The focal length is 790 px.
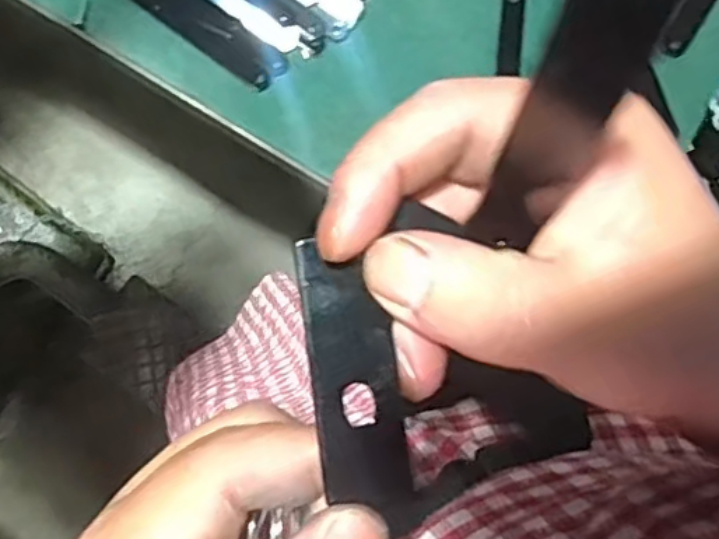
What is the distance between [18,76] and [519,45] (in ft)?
2.836

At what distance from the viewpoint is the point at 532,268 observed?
0.175 m

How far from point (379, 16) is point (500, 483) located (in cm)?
39.0

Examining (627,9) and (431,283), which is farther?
(627,9)

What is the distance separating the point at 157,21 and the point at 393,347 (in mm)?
446

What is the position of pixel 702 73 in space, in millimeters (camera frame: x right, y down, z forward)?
(246, -143, 603)

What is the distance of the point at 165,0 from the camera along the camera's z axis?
55.7cm

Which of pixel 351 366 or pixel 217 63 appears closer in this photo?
pixel 351 366

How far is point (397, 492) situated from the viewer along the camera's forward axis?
0.600ft

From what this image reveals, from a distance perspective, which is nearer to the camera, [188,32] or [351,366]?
[351,366]

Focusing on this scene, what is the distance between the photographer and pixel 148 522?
177 millimetres

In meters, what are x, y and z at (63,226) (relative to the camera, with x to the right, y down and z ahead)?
(-0.430, -0.062, 1.110)

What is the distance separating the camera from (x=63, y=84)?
3.822 feet

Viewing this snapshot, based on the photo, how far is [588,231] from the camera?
0.600 ft

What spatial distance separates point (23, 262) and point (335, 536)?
3.125ft

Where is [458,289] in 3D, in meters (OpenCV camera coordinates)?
(0.020, 0.004, 0.170)

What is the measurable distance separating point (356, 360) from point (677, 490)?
123mm

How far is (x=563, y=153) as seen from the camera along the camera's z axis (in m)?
0.597

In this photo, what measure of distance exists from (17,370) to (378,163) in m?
1.091

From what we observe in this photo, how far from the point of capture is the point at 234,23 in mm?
562

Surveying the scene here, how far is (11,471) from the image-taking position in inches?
44.88
